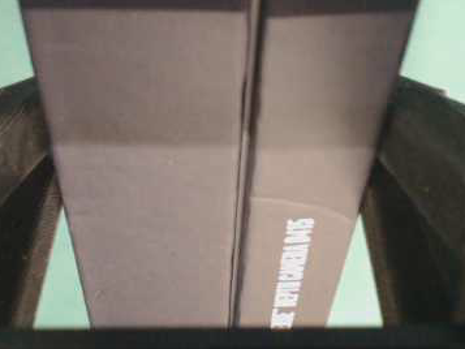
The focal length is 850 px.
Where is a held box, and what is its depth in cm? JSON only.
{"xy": [212, 26], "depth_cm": 10.4}
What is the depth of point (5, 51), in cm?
27.3
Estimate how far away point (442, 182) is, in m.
0.109
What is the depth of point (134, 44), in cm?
10.7
